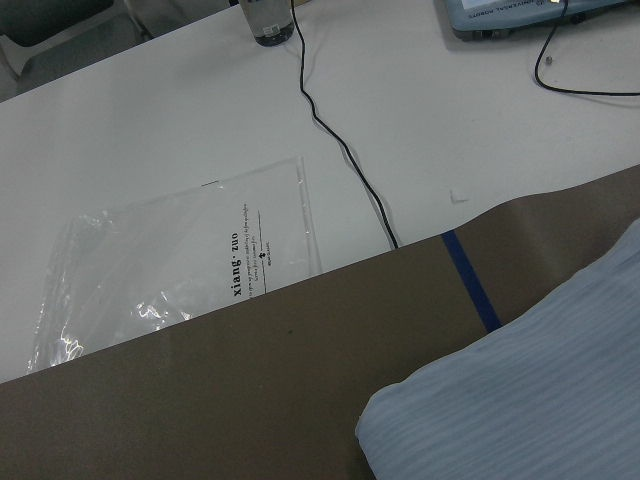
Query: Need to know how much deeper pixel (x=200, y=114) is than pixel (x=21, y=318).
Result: Estimated 13.3 cm.
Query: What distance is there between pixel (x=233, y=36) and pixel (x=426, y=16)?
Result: It comes to 32.4 cm.
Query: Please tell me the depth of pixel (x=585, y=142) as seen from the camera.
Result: Somewhere near 48.8 cm.
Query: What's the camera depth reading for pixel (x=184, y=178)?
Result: It's roughly 62.7 cm from the lens.
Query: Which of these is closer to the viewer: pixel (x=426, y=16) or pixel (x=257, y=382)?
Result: Pixel (x=257, y=382) is closest.
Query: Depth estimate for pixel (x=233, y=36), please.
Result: Its depth is about 79.2 cm.
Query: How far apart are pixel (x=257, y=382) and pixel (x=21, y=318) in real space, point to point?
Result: Best guess: 39.8 cm.
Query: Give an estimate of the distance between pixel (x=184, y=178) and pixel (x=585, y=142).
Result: ~48.3 cm
